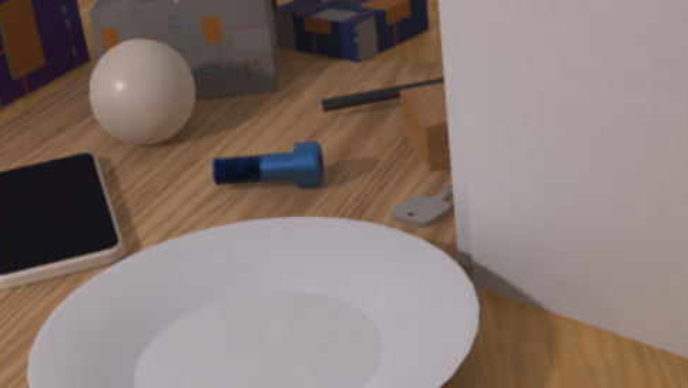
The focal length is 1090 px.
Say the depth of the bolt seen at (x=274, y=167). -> 58.3 centimetres.
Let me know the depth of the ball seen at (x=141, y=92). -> 63.6 centimetres.
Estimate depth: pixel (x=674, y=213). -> 39.6 centimetres.
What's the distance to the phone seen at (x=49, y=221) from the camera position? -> 57.1 centimetres.
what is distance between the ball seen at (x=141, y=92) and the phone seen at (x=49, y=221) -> 10.6 centimetres.
